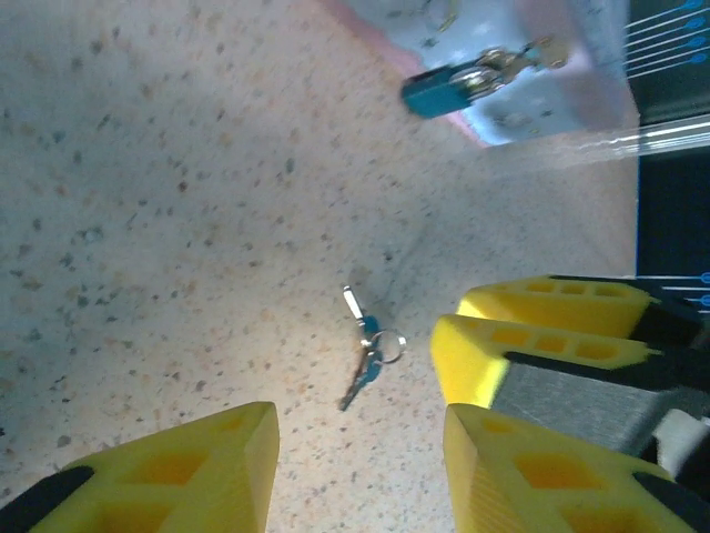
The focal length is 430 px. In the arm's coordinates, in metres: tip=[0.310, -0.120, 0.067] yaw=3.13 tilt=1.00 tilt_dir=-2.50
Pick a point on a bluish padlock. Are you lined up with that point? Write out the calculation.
Bluish padlock: pixel (449, 88)
Where the gripper would land, going straight down: (216, 387)
Error right in the image ≈ 0.093 m
Error up in the image ≈ 0.118 m
Image right, in the arm's axes = (cos(yaw), sin(yaw)) = (cos(3.13), sin(3.13)) = (-1.000, 0.012)
Image up, in the arm's axes = (-sin(yaw), cos(yaw)) = (-0.012, -1.000)
Move = error right × image right + error up × image up = 0.093 × (-1.000, 0.012) + 0.118 × (-0.012, -1.000) = (-0.094, -0.117) m
Goal = tip + move = (0.310, -0.120) + (-0.094, -0.117) = (0.216, -0.237) m
Length of the move = √((-0.094)² + (-0.117)²) = 0.150 m
Lined up (within 0.02 m)? 0.150 ≥ 0.02, so no
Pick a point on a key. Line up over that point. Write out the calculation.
Key: pixel (371, 371)
Where the gripper would land, going straight down: (216, 387)
Error right in the image ≈ 0.072 m
Error up in the image ≈ -0.004 m
Image right, in the arm's axes = (cos(yaw), sin(yaw)) = (cos(3.13), sin(3.13)) = (-1.000, 0.012)
Image up, in the arm's axes = (-sin(yaw), cos(yaw)) = (-0.012, -1.000)
Move = error right × image right + error up × image up = 0.072 × (-1.000, 0.012) + (-0.004) × (-0.012, -1.000) = (-0.072, 0.005) m
Goal = tip + move = (0.310, -0.120) + (-0.072, 0.005) = (0.238, -0.115) m
Length of the move = √((-0.072)² + 0.005²) = 0.072 m
Lined up to begin with (within 0.02 m)? 0.072 ≥ 0.02, so no
